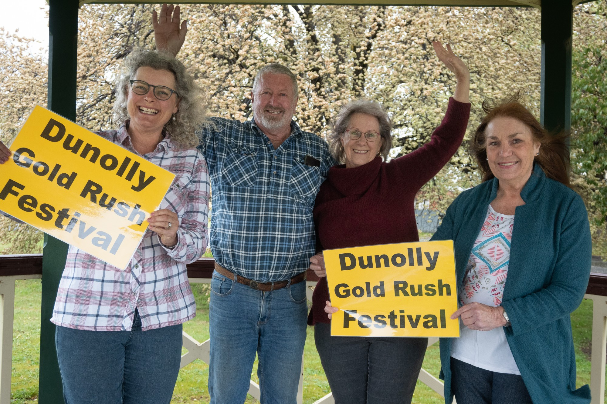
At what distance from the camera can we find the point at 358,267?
192 cm

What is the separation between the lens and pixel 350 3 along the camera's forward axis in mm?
2766

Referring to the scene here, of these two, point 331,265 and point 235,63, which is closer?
point 331,265

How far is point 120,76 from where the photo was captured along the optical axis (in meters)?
1.85

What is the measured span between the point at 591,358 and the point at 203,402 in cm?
574

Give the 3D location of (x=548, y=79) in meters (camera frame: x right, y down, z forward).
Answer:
(1.22, -0.61, 2.47)

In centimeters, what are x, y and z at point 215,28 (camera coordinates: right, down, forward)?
(-147, -290, 829)

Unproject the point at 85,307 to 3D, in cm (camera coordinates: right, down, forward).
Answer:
(-70, 34, 160)

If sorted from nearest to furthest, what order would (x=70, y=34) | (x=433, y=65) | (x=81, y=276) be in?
1. (x=81, y=276)
2. (x=70, y=34)
3. (x=433, y=65)

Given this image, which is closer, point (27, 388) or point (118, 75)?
point (118, 75)

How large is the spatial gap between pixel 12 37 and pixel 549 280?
9.12 meters

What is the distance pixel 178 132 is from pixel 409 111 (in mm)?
6550

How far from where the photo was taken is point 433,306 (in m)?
1.84

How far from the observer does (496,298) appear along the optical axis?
1733 millimetres

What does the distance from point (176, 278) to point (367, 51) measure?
743cm

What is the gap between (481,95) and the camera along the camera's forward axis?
8.24 m

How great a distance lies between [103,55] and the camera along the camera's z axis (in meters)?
8.08

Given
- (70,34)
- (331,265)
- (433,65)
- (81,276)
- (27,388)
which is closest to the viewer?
(81,276)

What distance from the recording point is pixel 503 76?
8.20 metres

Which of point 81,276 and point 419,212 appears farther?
point 419,212

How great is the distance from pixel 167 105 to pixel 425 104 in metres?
6.98

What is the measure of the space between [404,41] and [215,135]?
6.88 metres

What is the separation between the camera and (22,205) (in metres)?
1.64
